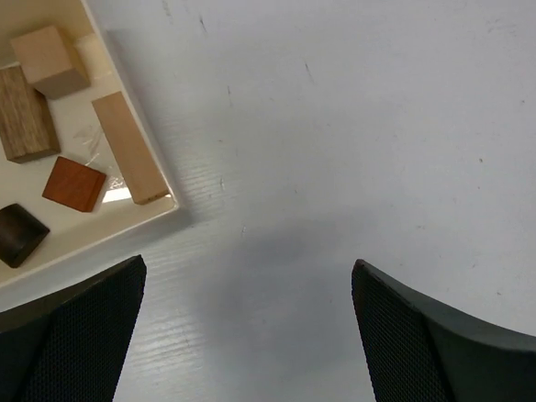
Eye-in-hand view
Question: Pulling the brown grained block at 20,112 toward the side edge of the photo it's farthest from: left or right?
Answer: Right.

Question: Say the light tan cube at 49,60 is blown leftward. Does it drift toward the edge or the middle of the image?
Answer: The edge.

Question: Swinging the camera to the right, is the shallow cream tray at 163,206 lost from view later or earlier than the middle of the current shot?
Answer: Earlier.

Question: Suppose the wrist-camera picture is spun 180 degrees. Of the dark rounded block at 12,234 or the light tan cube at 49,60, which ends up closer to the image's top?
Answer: The dark rounded block.

